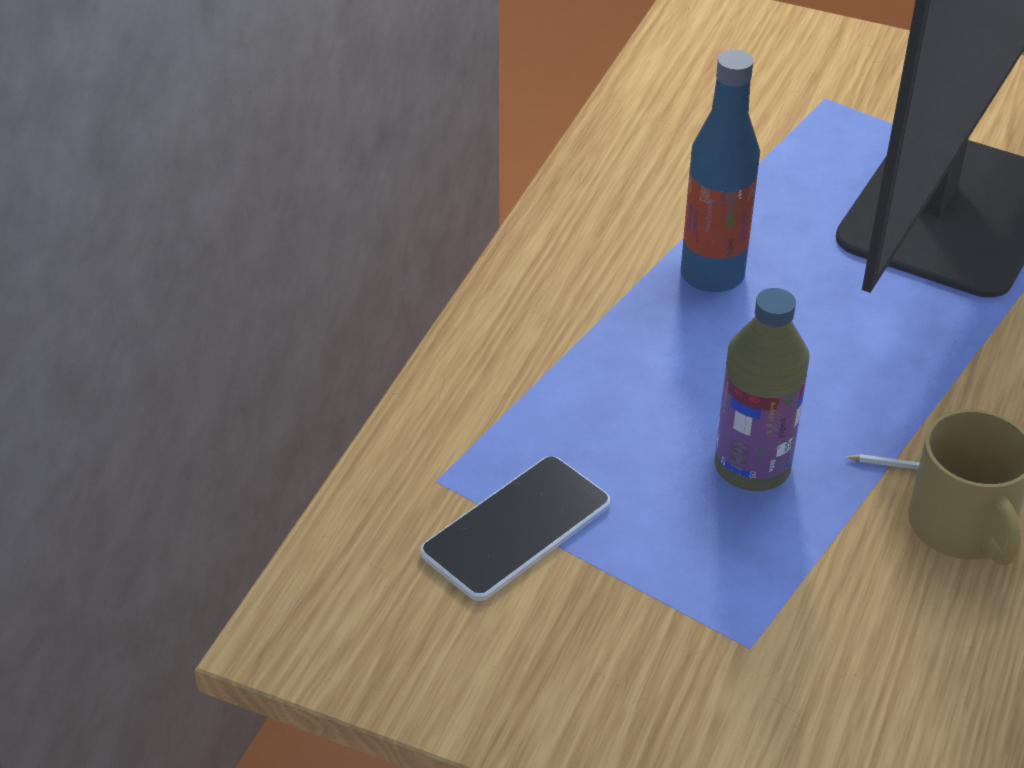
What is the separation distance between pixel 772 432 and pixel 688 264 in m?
0.269

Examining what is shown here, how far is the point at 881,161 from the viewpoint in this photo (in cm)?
174.8

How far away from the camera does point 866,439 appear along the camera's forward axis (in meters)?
1.466

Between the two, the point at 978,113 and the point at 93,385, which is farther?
the point at 978,113

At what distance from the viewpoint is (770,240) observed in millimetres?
1657

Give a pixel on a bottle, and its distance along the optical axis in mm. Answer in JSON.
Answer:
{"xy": [722, 183], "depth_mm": 1517}

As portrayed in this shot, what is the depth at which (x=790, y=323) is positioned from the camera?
133.3cm

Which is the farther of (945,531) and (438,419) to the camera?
(438,419)

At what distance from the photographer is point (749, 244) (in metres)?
1.652

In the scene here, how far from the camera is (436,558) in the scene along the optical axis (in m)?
1.359

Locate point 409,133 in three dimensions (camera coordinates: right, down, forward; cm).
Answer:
(-11.6, -28.4, 198.2)

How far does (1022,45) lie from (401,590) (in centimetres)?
82.9

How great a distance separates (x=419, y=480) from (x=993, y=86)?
661 mm

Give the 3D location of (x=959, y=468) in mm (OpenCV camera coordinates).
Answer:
(362, 68, 1416)

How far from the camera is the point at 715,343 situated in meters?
1.552

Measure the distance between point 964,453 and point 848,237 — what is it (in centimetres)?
31.2

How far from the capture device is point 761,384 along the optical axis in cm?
134.1

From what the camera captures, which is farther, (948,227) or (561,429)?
(948,227)
